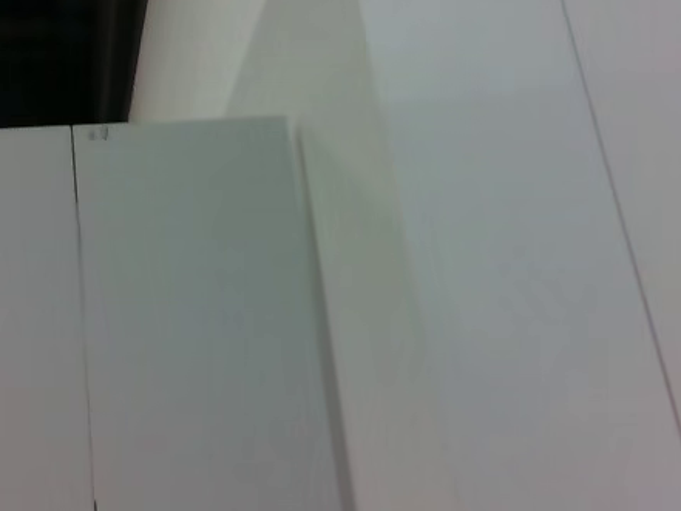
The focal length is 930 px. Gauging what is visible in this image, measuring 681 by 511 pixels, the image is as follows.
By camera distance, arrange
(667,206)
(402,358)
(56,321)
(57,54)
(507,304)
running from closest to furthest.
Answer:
(667,206)
(507,304)
(402,358)
(56,321)
(57,54)

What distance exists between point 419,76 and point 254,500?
2.089 feet

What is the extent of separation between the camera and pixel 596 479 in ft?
2.316

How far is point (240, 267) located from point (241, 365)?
146 mm

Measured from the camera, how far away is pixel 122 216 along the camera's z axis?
1384 millimetres

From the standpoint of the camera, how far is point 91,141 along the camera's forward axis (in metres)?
1.424

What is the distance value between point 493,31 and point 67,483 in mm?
828

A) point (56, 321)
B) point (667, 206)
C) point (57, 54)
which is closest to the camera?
point (667, 206)

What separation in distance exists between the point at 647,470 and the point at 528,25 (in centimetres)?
34.9

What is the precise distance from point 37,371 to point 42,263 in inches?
6.23

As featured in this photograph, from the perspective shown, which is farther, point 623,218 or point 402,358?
point 402,358

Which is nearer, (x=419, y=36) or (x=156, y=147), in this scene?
(x=419, y=36)

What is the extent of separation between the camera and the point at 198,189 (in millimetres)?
1415

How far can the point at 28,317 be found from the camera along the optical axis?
4.312 feet

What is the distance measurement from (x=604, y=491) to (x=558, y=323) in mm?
127

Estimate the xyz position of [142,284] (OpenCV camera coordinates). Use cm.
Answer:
(-28.7, 4.3, 135.2)

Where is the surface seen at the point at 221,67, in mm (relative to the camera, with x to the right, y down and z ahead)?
(-233, -369, 1812)

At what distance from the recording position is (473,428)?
88.5cm

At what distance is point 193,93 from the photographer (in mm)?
2089

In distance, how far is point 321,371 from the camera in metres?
1.344

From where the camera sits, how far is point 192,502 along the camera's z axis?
49.70 inches

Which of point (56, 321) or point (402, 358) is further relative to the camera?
point (56, 321)

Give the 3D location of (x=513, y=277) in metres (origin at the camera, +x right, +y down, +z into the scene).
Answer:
(0.146, 0.018, 0.801)
